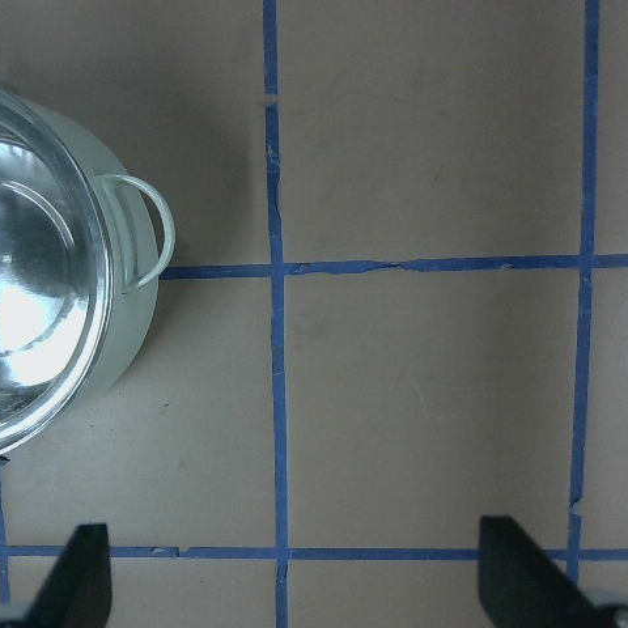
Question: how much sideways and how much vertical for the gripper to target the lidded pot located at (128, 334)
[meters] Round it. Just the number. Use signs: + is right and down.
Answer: (-0.09, -0.02)

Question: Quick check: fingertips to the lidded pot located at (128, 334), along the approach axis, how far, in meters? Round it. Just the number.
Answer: 0.26

